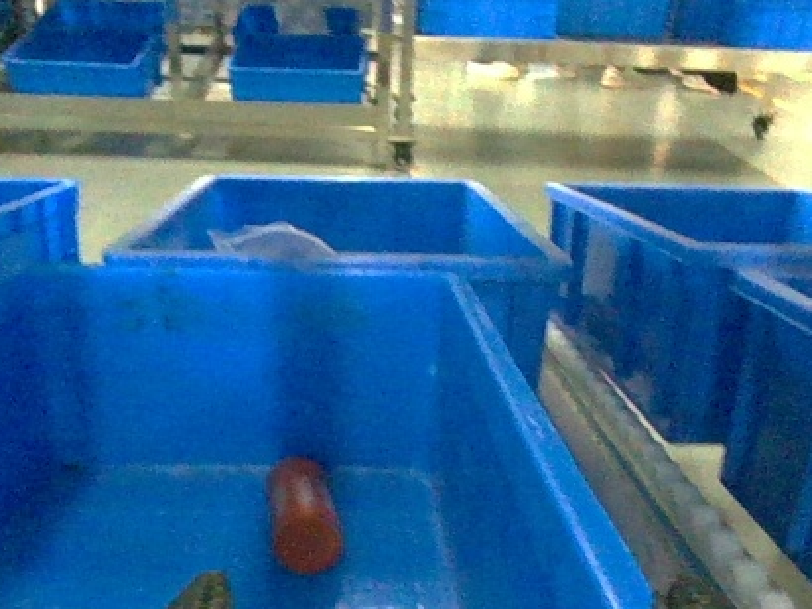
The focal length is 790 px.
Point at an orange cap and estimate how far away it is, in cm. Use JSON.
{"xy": [304, 511], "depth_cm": 48.8}
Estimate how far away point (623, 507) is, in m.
0.569
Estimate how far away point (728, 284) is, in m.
0.606
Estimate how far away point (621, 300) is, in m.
0.779
